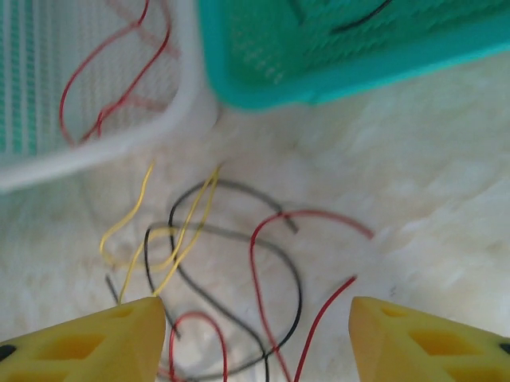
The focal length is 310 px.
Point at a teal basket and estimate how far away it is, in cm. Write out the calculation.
Pixel: (335, 72)
Edge pixels: (204, 54), (489, 54)
Apparent size = 489 − 204 = 285 px
Real size ≈ 15.0 cm
Distance = focal length × real size ÷ apparent size = 310 × 15.0 ÷ 285 = 16.3 cm
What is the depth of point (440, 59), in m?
0.145
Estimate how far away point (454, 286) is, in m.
0.223
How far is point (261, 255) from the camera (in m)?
0.278
